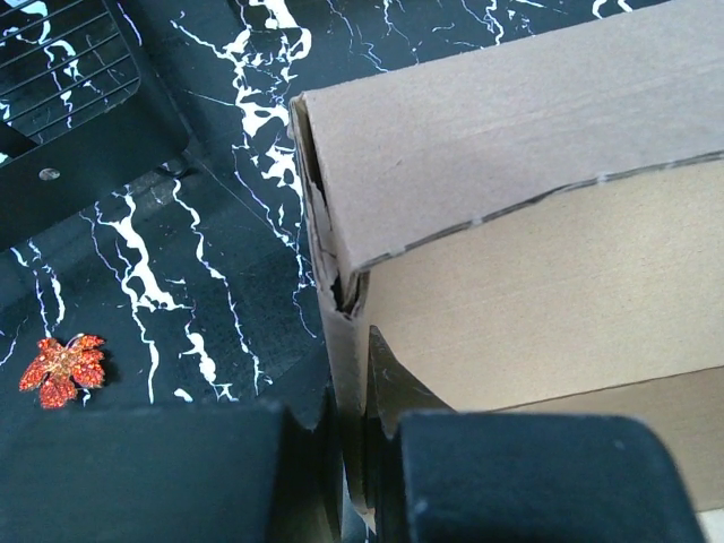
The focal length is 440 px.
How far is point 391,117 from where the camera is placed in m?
0.09

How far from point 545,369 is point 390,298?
90mm

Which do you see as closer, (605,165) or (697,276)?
(605,165)

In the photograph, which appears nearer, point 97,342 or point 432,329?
point 432,329

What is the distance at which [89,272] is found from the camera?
252mm

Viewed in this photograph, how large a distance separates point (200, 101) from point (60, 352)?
0.16 metres

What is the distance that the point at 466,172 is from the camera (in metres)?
0.07

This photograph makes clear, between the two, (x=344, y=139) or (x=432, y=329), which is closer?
(x=344, y=139)

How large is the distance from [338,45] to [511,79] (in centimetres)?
20.6

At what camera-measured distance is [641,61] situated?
0.09 m

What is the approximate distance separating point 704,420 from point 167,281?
0.931ft

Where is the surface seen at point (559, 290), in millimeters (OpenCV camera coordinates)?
(73, 5, 164)

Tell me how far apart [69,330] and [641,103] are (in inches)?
11.11

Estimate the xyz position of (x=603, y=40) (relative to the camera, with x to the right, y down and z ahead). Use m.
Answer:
(0.051, -0.050, 0.092)

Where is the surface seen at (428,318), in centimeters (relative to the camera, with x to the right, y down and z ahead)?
(2.4, 1.6, 16.2)

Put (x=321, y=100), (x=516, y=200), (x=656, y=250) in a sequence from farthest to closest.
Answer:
(x=656, y=250) → (x=321, y=100) → (x=516, y=200)

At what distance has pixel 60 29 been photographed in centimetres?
27.7

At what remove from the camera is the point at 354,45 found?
262mm

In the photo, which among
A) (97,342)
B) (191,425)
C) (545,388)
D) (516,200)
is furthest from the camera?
(97,342)

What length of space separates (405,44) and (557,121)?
0.697ft

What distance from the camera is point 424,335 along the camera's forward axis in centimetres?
16.8

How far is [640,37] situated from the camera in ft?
0.30

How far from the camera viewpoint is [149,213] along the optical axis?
0.836 ft
